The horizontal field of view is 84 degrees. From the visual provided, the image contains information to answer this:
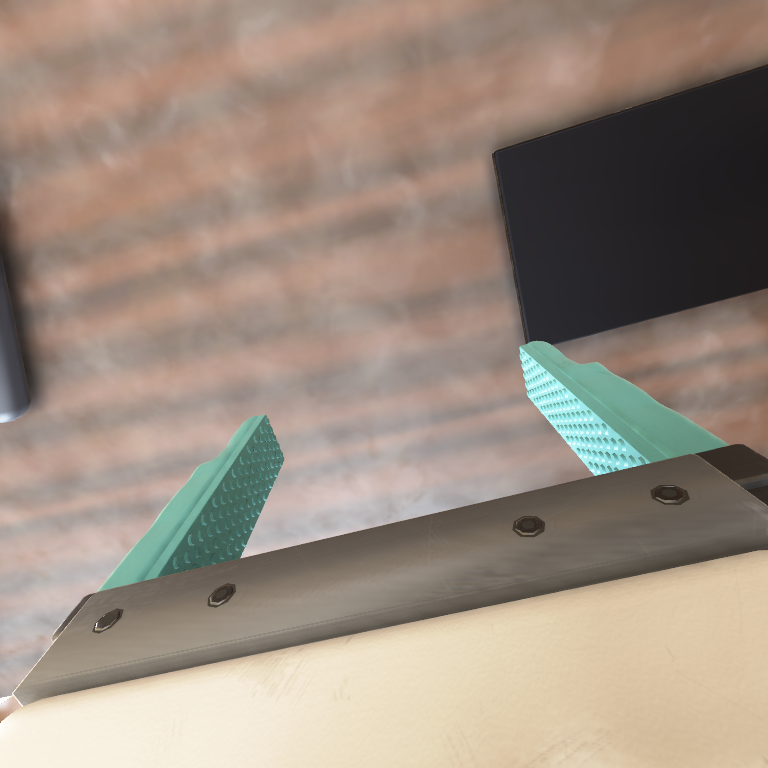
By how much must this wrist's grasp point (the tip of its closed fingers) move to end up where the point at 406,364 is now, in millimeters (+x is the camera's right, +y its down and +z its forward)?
(10, -23, 104)

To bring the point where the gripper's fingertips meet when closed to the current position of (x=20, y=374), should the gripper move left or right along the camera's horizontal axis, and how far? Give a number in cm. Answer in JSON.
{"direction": "left", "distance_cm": 24.6}

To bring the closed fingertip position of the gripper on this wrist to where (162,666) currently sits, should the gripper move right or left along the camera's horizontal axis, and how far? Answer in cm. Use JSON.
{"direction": "left", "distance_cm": 3.7}

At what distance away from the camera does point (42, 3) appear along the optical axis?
224 mm

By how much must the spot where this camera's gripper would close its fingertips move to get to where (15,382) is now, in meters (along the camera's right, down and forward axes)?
(-0.247, -0.010, 0.095)

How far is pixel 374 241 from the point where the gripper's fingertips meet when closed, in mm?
124

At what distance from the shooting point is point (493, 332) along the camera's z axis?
28.1cm

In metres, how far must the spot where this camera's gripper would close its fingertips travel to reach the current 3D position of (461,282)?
0.121

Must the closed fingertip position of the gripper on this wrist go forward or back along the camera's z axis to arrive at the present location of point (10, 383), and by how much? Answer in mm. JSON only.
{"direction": "forward", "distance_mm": 92}

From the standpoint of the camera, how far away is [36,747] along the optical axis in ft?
0.173

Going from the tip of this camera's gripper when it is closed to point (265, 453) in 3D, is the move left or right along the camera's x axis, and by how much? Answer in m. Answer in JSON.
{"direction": "left", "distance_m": 0.054}

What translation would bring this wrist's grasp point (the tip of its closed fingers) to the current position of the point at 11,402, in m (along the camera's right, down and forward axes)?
(-0.249, 0.003, 0.094)

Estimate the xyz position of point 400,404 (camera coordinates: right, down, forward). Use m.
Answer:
(0.012, 0.014, 0.300)

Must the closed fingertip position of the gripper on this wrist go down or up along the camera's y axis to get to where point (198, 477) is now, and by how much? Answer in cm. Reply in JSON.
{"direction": "down", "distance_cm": 2.2}

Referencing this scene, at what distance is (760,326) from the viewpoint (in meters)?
0.277

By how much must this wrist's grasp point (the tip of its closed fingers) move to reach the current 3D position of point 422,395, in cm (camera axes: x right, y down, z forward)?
(2.2, -0.1, 11.2)

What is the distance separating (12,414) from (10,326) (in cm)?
5.8

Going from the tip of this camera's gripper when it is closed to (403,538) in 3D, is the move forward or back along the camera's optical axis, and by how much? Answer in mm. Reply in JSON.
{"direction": "back", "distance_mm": 115}
